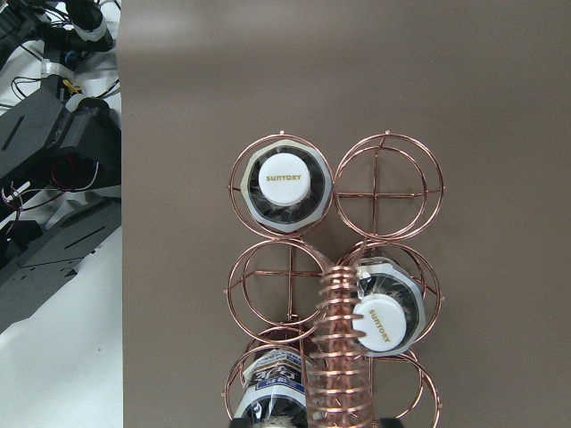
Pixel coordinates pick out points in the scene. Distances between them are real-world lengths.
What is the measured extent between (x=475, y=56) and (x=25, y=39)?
564mm

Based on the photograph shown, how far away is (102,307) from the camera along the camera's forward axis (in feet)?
1.91

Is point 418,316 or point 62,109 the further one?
point 62,109

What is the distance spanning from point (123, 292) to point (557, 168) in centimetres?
48.7

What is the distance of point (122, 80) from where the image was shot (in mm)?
471

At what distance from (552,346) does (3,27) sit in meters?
0.73

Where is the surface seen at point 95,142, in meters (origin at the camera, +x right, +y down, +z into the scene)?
(-0.216, -0.084, 0.469)

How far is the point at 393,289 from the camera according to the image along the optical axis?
276 mm

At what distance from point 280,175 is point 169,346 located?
319mm

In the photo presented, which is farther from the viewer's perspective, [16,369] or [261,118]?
[16,369]

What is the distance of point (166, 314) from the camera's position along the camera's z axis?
0.47m

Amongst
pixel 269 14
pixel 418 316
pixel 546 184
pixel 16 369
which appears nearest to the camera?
pixel 418 316

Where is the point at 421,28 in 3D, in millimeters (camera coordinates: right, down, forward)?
(145, -201, 443)

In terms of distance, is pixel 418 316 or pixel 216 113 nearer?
pixel 418 316

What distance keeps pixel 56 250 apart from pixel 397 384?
0.40 m

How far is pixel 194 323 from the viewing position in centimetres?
46.5

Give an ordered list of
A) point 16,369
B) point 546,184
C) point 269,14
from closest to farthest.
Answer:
point 546,184 < point 269,14 < point 16,369

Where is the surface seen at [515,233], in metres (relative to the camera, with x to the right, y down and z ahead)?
(0.239, 0.017, 0.432)

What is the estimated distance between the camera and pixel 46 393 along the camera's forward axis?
1.942 feet

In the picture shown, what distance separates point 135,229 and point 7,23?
306 mm

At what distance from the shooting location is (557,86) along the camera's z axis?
16.89 inches

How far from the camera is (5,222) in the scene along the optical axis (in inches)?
21.57

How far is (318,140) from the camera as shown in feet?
1.49
